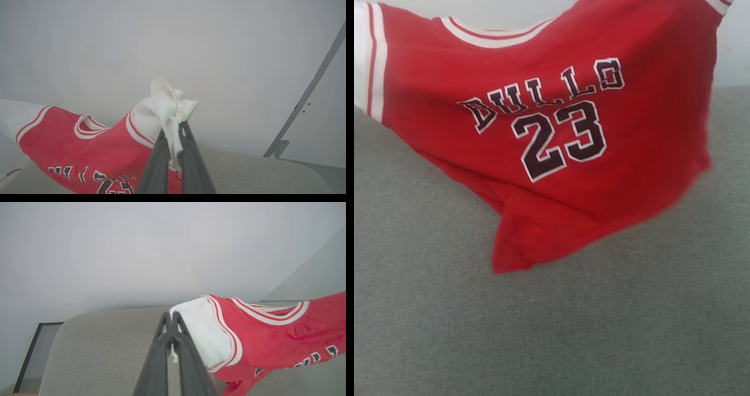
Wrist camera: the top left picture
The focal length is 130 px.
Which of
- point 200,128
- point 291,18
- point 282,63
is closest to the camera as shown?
point 291,18

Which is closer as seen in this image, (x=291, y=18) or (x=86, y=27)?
(x=291, y=18)

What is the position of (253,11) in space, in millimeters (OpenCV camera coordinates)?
(206, -218, 333)

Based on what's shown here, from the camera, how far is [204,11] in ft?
1.172

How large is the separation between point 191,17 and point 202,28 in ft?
0.146

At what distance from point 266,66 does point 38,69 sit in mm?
985

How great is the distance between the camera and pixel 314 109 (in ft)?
1.591

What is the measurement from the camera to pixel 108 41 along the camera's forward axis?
466 mm

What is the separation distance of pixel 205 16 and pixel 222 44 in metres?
0.091

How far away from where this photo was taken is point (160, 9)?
0.378m

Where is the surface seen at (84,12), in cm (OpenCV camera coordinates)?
(-28.8, -27.8, 42.9)

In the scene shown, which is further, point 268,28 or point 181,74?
point 181,74

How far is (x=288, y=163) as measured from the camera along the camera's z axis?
17.07 inches

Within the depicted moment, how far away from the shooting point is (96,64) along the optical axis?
53.8 centimetres

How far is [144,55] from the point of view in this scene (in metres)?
0.467

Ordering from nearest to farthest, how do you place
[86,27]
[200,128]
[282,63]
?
1. [282,63]
2. [86,27]
3. [200,128]

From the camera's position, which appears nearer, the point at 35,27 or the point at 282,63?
the point at 282,63

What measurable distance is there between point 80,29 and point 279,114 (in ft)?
2.553

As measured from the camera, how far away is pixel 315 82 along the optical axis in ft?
1.276

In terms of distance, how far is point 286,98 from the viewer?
0.437 m

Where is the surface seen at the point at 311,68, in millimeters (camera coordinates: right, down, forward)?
(403, -83, 369)

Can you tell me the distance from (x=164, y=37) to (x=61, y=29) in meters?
0.399

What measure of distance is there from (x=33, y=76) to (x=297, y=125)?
1278 millimetres
